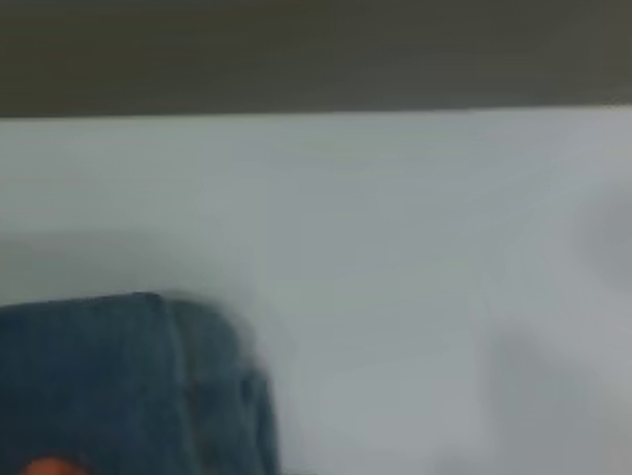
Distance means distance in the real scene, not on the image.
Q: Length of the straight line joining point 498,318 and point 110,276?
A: I'd say 4 inches.
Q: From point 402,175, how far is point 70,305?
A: roughly 4 inches
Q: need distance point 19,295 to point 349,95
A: 5 inches or so.
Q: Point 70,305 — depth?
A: 14 inches from the camera.
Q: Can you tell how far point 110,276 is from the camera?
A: Around 14 inches.
